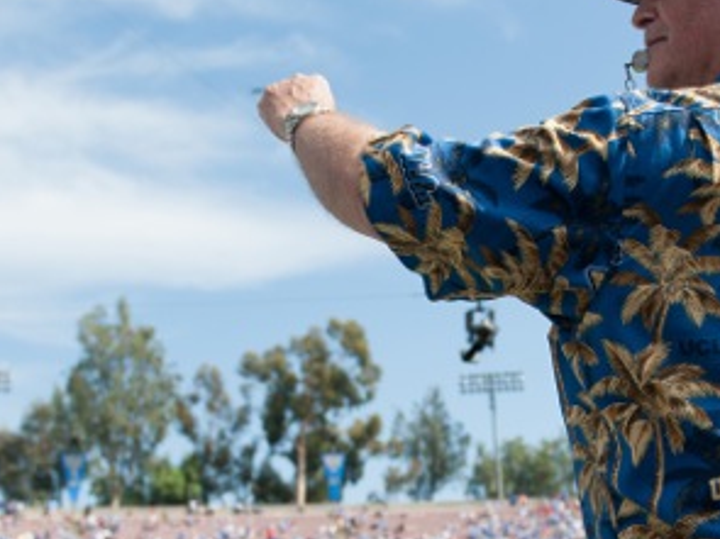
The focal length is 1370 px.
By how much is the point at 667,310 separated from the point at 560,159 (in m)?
0.24

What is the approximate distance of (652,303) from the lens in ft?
5.95

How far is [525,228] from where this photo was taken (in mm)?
1818

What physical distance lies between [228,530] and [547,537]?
14.5 meters

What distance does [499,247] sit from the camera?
1825 mm

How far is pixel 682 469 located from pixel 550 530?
57820 millimetres

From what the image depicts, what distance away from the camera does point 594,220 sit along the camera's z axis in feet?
6.05

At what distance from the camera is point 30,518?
61.5m

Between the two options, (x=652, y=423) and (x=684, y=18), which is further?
(x=684, y=18)

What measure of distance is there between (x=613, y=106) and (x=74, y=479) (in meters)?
77.0

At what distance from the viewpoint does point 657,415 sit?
5.81 ft

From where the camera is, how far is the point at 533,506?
63244 millimetres

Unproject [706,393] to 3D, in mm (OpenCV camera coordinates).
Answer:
(442, 159, 1746)

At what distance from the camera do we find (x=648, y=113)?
73.1 inches

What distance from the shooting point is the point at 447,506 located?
65.6 meters

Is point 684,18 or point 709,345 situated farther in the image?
point 684,18

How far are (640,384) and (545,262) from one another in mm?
206

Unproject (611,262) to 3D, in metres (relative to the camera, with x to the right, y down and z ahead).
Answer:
(0.34, -0.01, 1.85)

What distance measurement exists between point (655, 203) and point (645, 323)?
0.16 m

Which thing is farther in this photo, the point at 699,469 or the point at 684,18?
the point at 684,18

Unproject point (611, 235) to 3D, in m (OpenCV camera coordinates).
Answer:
(0.34, -0.04, 1.85)
